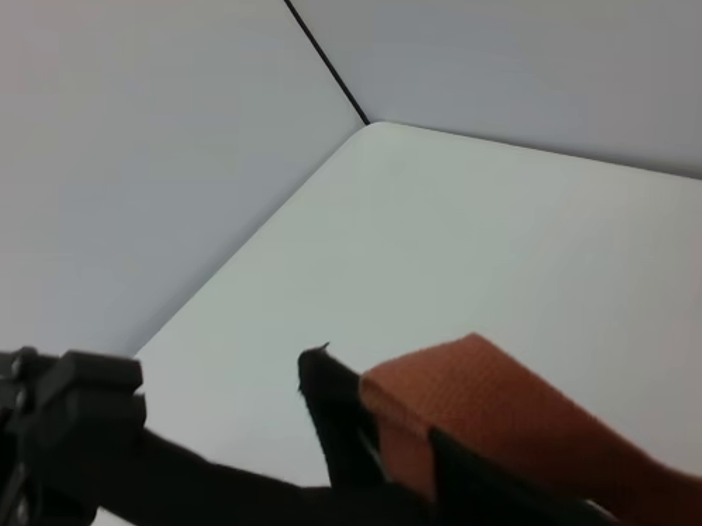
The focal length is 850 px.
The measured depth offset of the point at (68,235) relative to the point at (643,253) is 193 millimeters.
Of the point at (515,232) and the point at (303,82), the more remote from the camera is the point at (303,82).
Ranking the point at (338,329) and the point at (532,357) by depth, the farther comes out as the point at (338,329).
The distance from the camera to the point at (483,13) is 520 millimeters.
